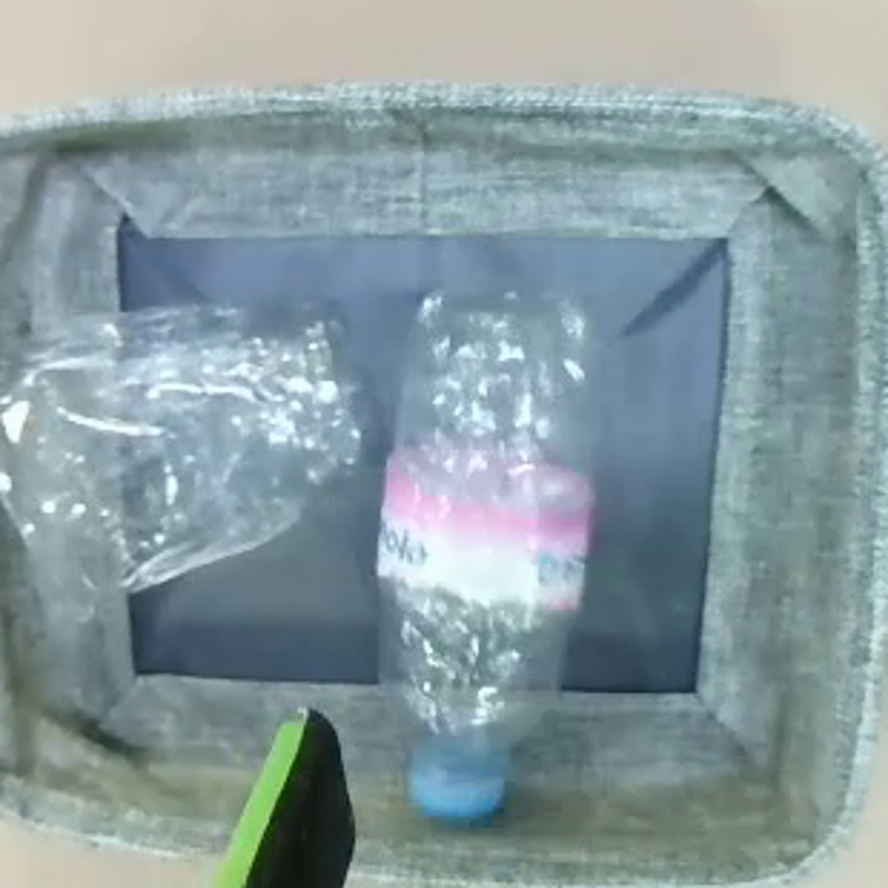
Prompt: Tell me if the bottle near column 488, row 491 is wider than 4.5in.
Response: No

